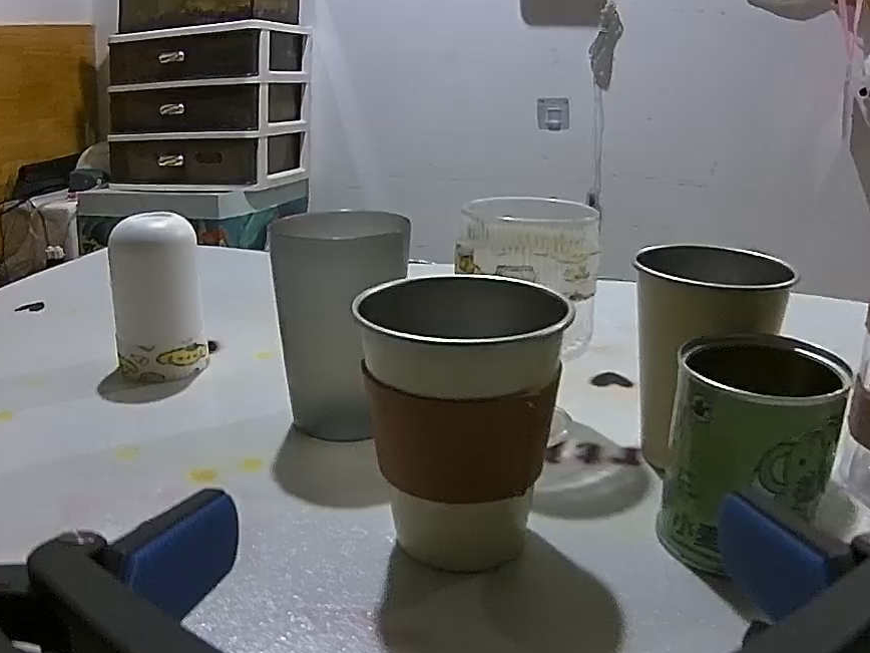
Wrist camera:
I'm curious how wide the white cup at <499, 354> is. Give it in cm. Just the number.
6.5
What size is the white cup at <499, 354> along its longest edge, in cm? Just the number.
12.1
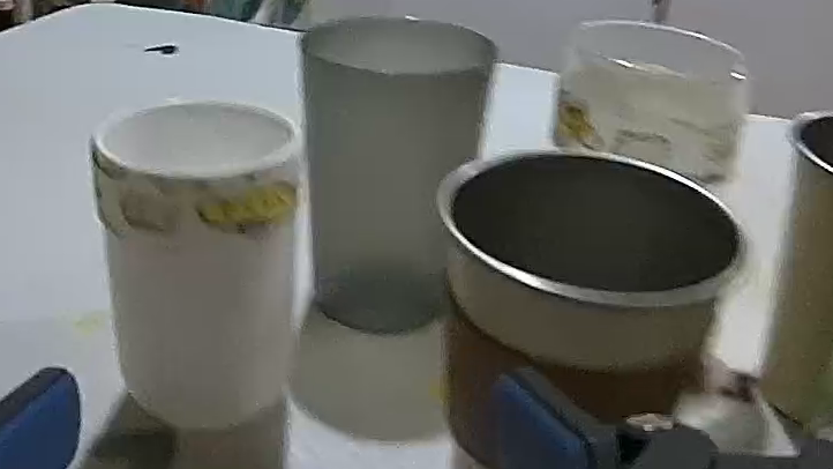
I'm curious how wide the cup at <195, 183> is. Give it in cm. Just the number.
5.8
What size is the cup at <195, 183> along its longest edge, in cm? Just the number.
11.3
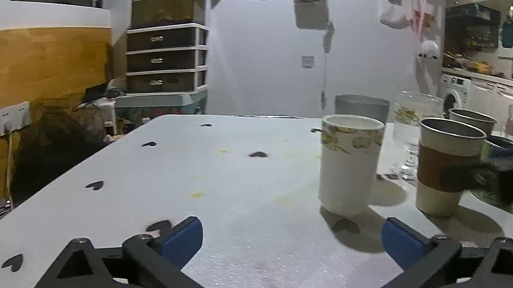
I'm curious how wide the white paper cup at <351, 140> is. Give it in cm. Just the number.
5.9
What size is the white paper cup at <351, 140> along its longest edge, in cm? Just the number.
10.9
